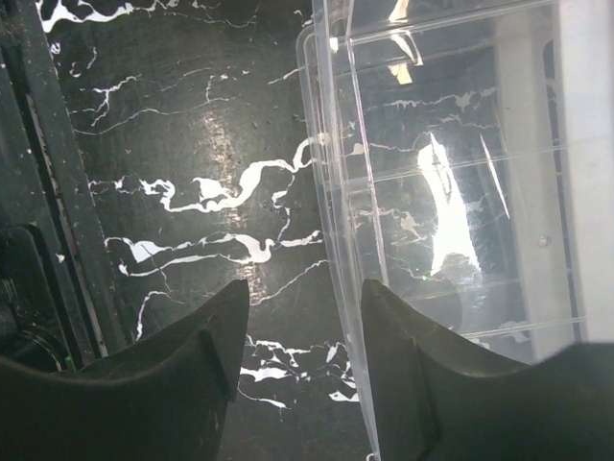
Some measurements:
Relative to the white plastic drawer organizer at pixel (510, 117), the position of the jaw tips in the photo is lower.
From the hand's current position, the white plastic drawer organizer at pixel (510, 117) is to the right.
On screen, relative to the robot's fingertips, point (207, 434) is lower.
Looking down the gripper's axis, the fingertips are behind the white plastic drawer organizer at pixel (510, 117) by 133 mm.
